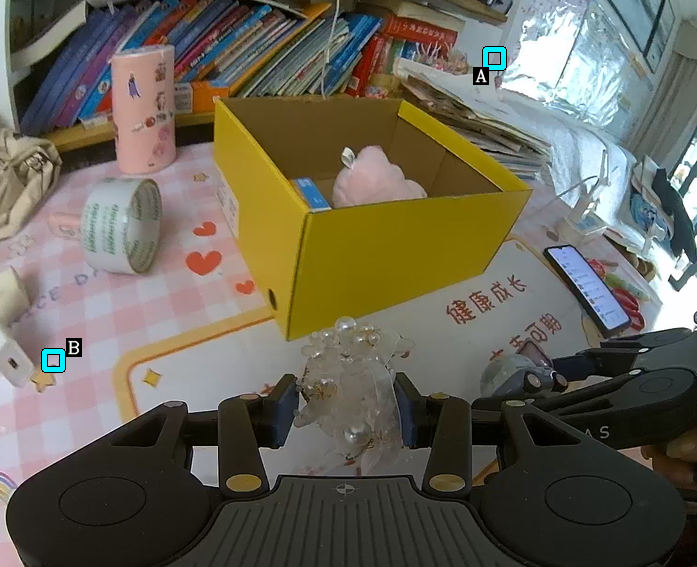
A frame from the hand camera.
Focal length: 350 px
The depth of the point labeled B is 8 inches.
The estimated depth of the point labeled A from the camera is 25 inches.
